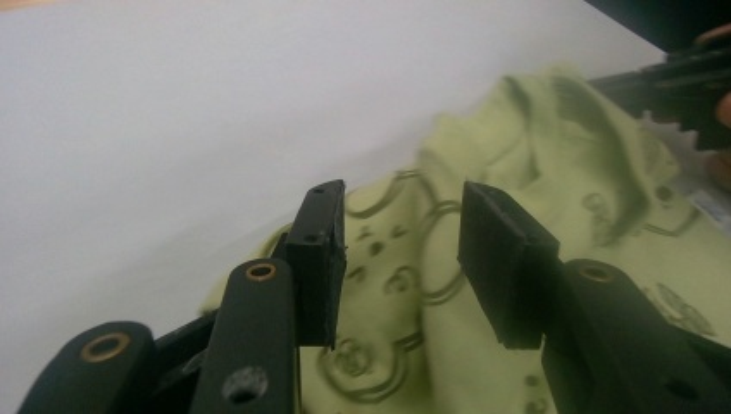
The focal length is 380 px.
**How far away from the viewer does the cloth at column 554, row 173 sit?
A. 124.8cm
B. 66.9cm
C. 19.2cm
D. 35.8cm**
C

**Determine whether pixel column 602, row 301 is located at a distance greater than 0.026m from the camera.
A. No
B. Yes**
B

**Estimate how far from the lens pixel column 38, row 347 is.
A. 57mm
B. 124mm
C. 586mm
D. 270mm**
B

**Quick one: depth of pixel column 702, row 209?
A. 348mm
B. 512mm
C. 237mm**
C

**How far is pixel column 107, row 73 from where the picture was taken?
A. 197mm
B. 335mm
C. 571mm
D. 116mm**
A

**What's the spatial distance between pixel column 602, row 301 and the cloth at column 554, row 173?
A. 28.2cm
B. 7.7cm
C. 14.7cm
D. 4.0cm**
C

